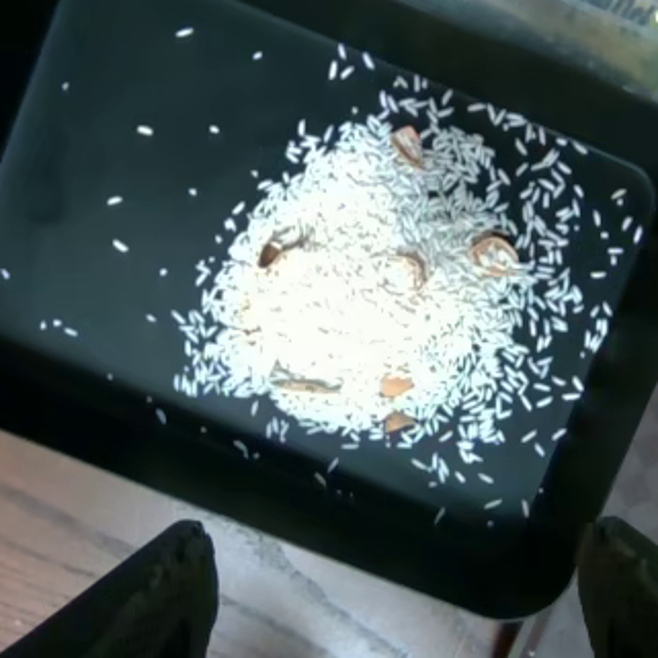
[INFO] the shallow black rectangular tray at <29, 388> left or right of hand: Left.
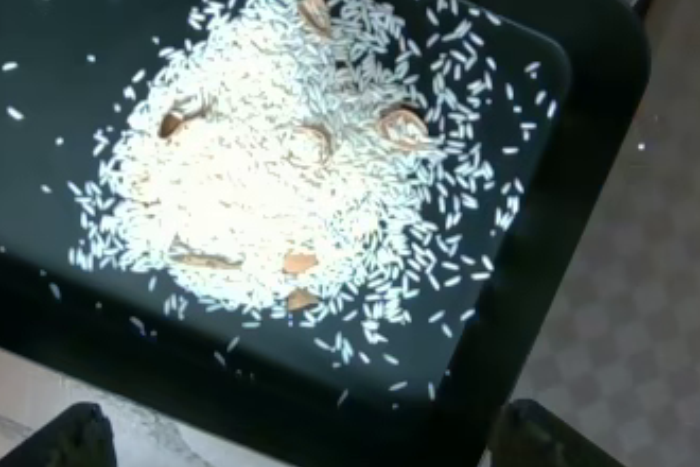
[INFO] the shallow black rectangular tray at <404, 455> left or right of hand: Right.
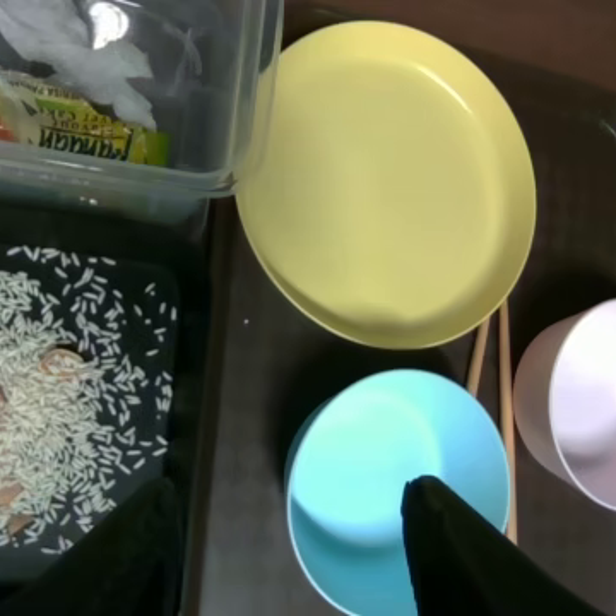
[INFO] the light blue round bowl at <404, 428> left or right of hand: Right.
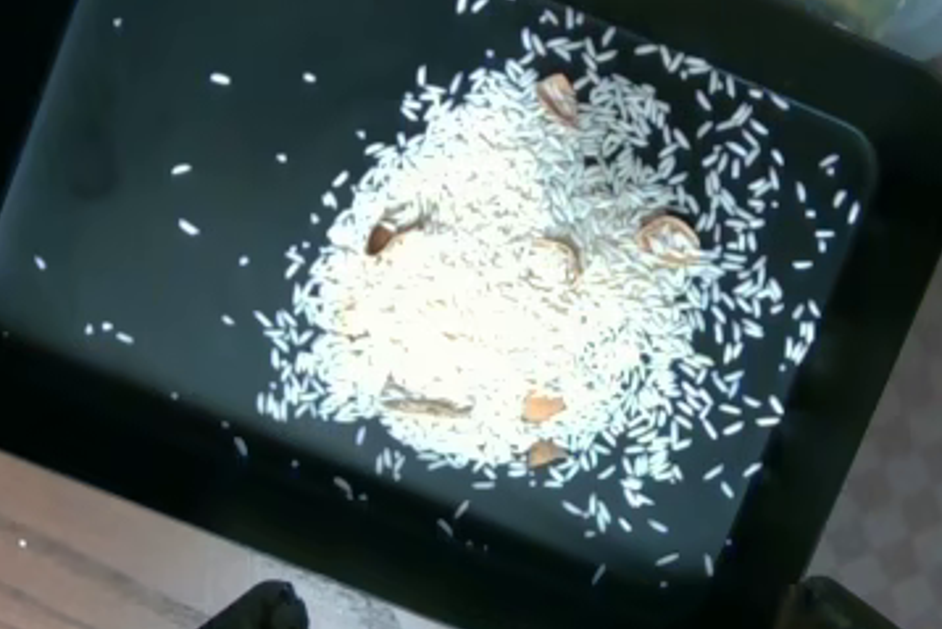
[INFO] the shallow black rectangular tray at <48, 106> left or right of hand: Left.
